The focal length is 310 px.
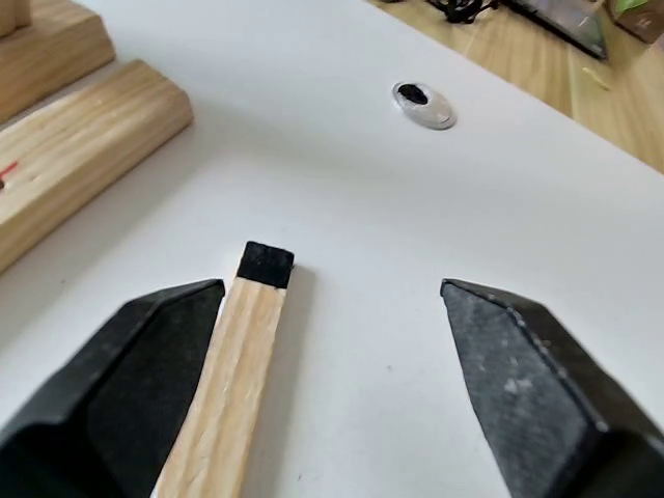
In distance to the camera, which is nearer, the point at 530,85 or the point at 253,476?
the point at 253,476

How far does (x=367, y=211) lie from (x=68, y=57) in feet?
0.585

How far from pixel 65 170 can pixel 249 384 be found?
0.374ft

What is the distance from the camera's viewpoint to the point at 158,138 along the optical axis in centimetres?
16.3

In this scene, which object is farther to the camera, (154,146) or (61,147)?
(154,146)

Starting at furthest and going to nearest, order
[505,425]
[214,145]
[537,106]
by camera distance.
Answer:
1. [537,106]
2. [214,145]
3. [505,425]

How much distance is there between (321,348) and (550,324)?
0.098 m

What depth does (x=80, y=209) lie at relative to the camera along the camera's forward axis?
5.58 inches

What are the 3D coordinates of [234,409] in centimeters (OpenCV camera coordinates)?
(-3.5, 5.1, 11.4)

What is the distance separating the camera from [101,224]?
0.143m

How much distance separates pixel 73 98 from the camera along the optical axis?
145mm

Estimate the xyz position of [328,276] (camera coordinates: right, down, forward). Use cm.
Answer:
(-0.2, 0.5, 16.4)

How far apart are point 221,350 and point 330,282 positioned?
0.207ft

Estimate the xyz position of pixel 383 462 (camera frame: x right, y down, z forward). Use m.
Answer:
(0.021, 0.080, 0.130)

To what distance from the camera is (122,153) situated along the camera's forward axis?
0.480ft

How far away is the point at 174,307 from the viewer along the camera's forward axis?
73mm

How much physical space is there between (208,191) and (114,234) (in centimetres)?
4.8

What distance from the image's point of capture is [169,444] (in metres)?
0.072

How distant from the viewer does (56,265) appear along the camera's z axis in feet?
0.427

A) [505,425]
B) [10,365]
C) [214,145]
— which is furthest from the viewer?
[214,145]

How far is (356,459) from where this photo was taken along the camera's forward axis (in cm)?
12.8

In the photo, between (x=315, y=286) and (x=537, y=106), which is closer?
(x=315, y=286)

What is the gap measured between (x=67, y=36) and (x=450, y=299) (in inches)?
8.71
